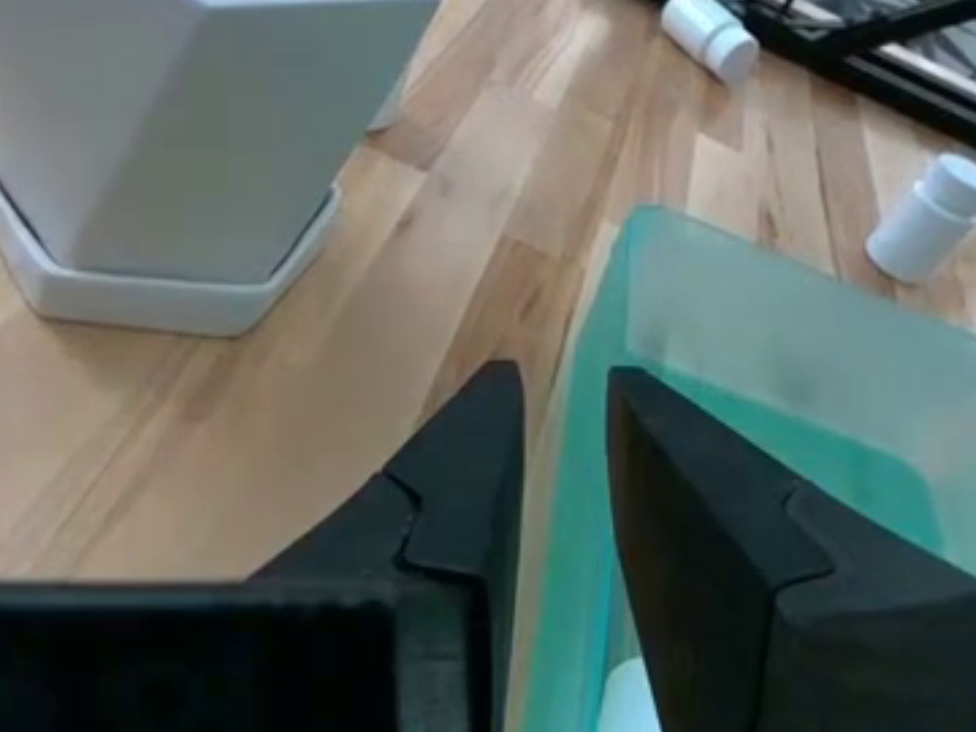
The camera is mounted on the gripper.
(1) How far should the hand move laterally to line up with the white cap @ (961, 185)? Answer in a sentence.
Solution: For the fingers to line up with the white cap @ (961, 185), the hand should shift 9.4 inches to the right.
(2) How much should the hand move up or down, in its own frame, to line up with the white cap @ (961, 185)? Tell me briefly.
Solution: Shift 2.6 inches down.
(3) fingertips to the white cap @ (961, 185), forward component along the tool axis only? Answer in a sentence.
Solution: The axial distance from the jaws to the white cap @ (961, 185) is 14.1 inches.
